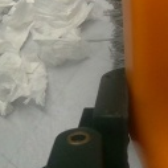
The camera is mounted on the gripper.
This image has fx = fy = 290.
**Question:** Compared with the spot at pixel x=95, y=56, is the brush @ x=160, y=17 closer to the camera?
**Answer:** yes

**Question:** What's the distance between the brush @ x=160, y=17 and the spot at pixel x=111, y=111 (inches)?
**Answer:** 1.2 in

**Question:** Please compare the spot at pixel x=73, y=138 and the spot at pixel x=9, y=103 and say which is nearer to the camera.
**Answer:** the spot at pixel x=73, y=138

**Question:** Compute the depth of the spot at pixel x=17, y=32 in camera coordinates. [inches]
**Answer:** 10.0 in

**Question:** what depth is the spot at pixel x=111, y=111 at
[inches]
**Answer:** 3.0 in

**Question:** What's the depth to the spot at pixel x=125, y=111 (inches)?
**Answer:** 3.1 in

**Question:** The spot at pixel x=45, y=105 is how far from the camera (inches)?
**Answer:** 8.1 in

